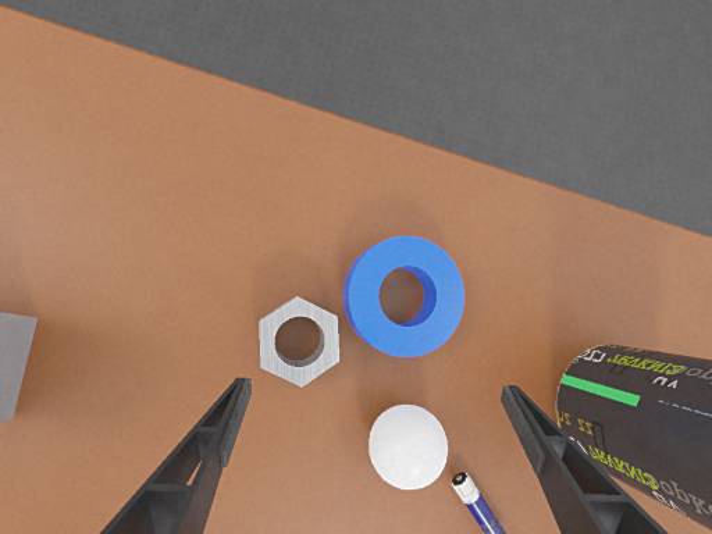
How far must the end effector move forward until its tips are level with the nut? -> 7 centimeters
What is the fingertip distance to the battery? -> 15 centimeters
In the photo, does the point at (289, 305) appear to the left of the hand? Answer yes or no. -> yes
Give the horizontal offset in the image from the fingertips to the ball. -> right: 2 centimeters
How far left or right should I steer the arm to line up with the roll of tape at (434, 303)? -> right: 4 centimeters
The gripper should point straight at the can. How far must it move in each in-plane direction? -> right: 13 centimeters, then down: 6 centimeters
Sighting down the gripper, is the point at (327, 191) within 2 centimeters of that line? Answer yes or no. -> no
Project the fingertip-to-point at (246, 139) vector onto the approach axis: how long is it? -> 14 centimeters
